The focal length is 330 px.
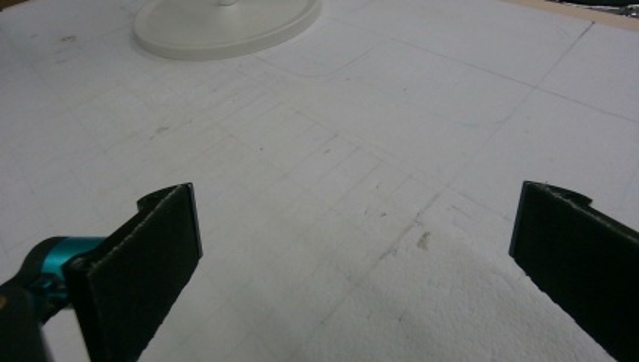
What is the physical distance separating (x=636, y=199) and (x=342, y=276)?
15.8 centimetres

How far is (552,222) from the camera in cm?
7.9

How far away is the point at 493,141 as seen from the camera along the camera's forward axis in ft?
0.67

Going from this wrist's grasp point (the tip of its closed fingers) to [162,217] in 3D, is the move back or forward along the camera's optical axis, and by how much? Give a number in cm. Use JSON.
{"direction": "back", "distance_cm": 3.9}

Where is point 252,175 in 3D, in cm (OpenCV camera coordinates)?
(-4.1, -0.3, 20.4)

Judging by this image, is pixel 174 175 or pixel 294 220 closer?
pixel 294 220

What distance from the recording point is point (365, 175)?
19.6 cm

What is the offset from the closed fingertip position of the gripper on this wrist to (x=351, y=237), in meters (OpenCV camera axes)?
(0.008, 0.023, 0.057)

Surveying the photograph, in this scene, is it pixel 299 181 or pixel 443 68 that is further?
pixel 443 68

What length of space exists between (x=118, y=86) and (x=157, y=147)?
105mm

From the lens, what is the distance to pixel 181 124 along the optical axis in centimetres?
24.5

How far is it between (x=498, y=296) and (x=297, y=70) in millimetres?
222

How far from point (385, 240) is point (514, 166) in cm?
9.3

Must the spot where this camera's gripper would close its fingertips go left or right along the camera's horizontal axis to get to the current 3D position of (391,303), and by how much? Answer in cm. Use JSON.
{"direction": "right", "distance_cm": 2.3}

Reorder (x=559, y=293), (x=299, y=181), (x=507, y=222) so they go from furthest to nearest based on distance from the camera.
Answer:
1. (x=299, y=181)
2. (x=507, y=222)
3. (x=559, y=293)

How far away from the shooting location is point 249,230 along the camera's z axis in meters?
0.18

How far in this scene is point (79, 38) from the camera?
36.3 centimetres

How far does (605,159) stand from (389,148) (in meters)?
0.12

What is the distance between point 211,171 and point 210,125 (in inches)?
1.84

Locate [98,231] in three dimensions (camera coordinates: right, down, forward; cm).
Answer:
(-12.6, 2.9, 18.6)

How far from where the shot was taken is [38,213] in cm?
19.9

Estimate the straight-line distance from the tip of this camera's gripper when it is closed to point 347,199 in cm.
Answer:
7.4

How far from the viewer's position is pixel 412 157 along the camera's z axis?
20.2 cm

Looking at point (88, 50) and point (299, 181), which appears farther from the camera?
point (88, 50)

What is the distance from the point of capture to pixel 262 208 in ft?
0.61

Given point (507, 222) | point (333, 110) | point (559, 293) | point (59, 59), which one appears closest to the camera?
point (559, 293)

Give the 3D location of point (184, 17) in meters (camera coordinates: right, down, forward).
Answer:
(-0.146, -0.177, 0.353)
